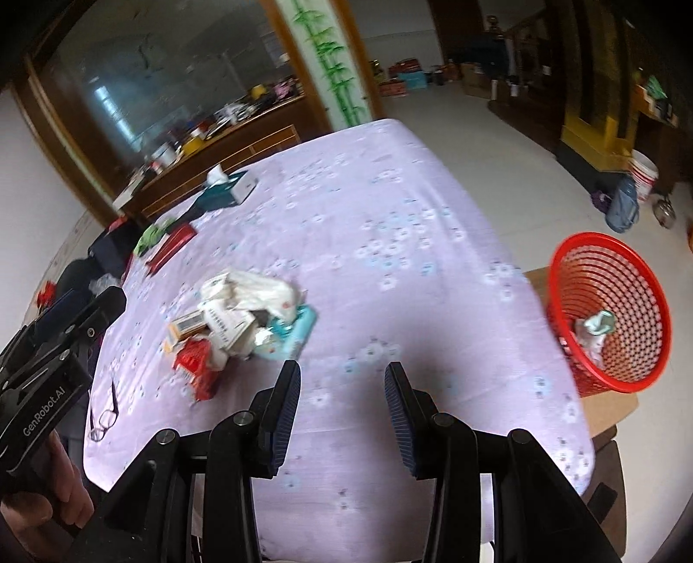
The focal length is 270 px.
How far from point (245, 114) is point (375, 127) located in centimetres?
65.4

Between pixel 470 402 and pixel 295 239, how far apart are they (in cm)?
35.4

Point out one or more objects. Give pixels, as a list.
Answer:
- basket [609, 312]

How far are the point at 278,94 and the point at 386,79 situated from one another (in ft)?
11.377

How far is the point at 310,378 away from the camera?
0.917 feet

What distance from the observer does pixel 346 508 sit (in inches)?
6.95

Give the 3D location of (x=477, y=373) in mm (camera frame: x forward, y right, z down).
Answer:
(223, 126, 86)

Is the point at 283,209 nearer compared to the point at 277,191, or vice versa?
the point at 283,209

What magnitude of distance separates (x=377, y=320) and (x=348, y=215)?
20.8cm

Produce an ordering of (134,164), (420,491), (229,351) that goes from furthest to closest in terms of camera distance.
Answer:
(134,164)
(229,351)
(420,491)

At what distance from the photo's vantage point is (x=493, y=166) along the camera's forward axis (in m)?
1.611

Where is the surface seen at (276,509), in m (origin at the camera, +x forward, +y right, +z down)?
(0.188, -0.070, 0.228)

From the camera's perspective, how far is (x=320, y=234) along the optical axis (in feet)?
1.390

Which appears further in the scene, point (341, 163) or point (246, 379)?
point (341, 163)

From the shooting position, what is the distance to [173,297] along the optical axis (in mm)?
462

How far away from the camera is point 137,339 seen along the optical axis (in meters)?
0.430

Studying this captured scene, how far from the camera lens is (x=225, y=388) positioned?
0.990ft

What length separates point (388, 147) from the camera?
551 millimetres
